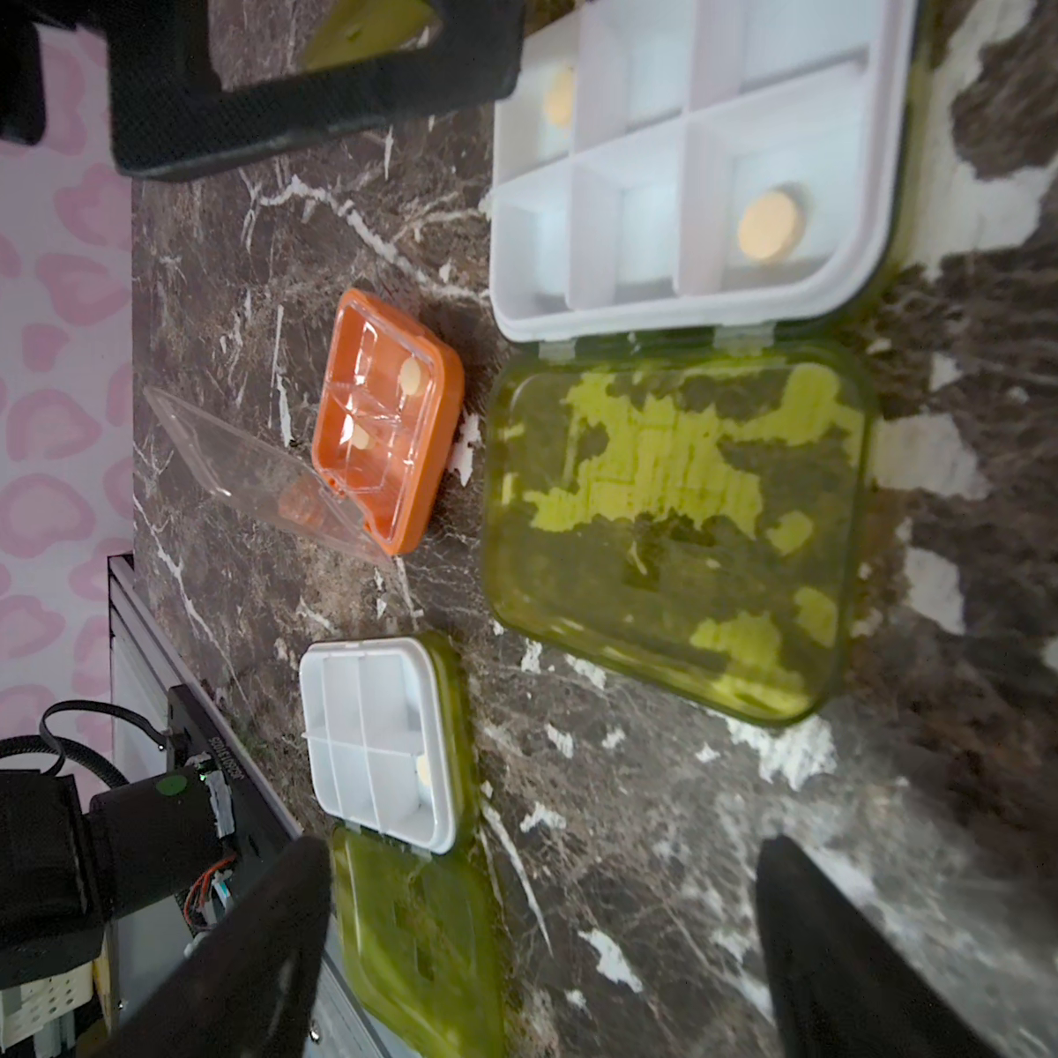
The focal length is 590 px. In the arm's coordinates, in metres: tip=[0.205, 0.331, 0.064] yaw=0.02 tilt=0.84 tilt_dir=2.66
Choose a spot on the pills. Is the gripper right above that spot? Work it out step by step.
Pills: at (770, 225)
Where the gripper would land: (717, 748)
Error right in the image ~ 0.012 m
Error up in the image ~ 0.103 m
Image right, in the arm's axes = (cos(yaw), sin(yaw)) = (cos(0.02), sin(0.02)) = (1.000, 0.020)
Image up, in the arm's axes = (-sin(yaw), cos(yaw)) = (-0.020, 1.000)
Move = error right * image right + error up * image up = 0.012 * (1.000, 0.020) + 0.103 * (-0.020, 1.000) = (0.010, 0.103) m
Target = tip + move = (0.205, 0.331) + (0.010, 0.103) = (0.215, 0.434) m
Distance to move = sqrt(0.010**2 + 0.103**2) = 0.103 m
Lined up (within 0.02 m)? 0.103 >= 0.02, so no
